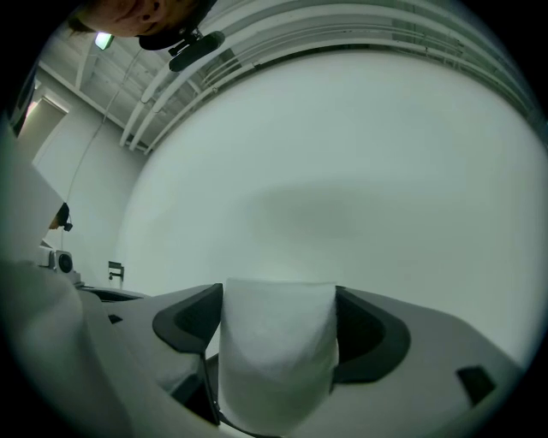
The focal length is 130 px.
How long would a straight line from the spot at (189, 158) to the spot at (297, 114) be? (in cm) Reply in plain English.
45.1 centimetres

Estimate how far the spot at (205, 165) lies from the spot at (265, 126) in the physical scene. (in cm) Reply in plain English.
The distance is about 22.1 centimetres.

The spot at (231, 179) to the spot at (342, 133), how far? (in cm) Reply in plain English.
The distance is about 26.6 centimetres.

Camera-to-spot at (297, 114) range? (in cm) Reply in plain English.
29.1 centimetres from the camera.

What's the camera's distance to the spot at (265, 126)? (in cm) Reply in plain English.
It's 31.7 centimetres away.

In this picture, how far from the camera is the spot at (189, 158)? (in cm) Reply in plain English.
45.4 centimetres, roughly.

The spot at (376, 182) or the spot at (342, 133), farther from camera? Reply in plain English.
The spot at (342, 133) lies farther out.

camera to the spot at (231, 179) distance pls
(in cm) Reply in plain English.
I'd estimate 29.0 centimetres.

